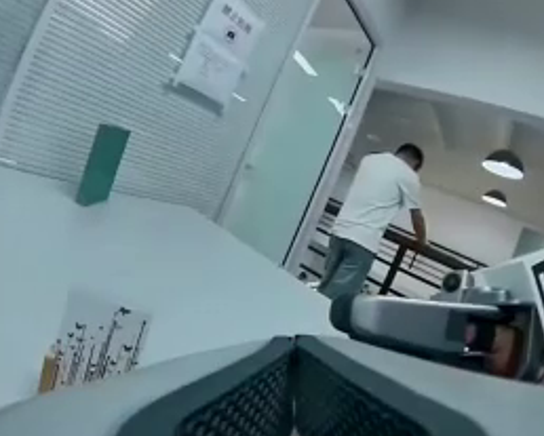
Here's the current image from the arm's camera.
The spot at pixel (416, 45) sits 223.3 cm from the camera.
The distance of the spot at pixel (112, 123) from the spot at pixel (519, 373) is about 130.9 cm.
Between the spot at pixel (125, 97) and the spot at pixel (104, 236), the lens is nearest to the spot at pixel (104, 236).
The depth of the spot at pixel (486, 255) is 476.6 cm.
